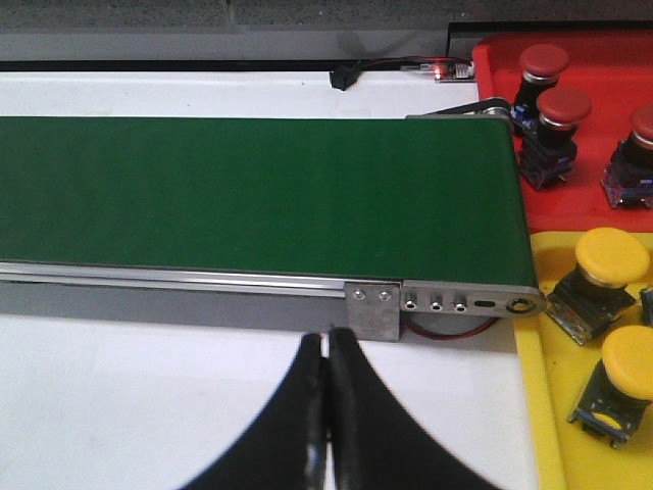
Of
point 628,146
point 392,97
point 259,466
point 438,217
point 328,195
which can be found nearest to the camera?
point 259,466

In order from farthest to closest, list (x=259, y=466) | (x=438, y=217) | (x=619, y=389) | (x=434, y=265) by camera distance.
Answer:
(x=438, y=217) → (x=434, y=265) → (x=619, y=389) → (x=259, y=466)

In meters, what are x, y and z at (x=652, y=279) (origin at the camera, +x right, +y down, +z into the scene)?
(0.228, 0.032, 0.351)

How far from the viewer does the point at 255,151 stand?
37.9 centimetres

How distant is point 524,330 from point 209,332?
21.6cm

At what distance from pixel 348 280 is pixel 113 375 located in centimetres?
18.4

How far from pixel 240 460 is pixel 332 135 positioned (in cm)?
33.3

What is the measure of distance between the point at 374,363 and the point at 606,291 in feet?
0.485

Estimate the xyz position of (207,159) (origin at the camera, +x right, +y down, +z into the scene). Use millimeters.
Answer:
(-87, -55, 379)

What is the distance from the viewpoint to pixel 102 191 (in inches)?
14.51

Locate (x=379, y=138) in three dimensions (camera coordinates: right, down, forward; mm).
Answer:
(42, -71, 376)

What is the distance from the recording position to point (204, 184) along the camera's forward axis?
36.2 cm

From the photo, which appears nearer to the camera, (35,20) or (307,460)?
(307,460)

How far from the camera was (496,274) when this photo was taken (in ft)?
0.958

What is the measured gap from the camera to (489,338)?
0.344 m

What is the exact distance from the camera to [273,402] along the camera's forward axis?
0.082 m

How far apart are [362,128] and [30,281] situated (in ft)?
0.850

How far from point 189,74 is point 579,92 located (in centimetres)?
41.0

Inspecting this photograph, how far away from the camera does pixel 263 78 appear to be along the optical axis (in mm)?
565

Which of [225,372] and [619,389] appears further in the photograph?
[225,372]

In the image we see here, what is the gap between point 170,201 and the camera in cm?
35.4

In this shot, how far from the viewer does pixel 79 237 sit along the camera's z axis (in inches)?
13.46
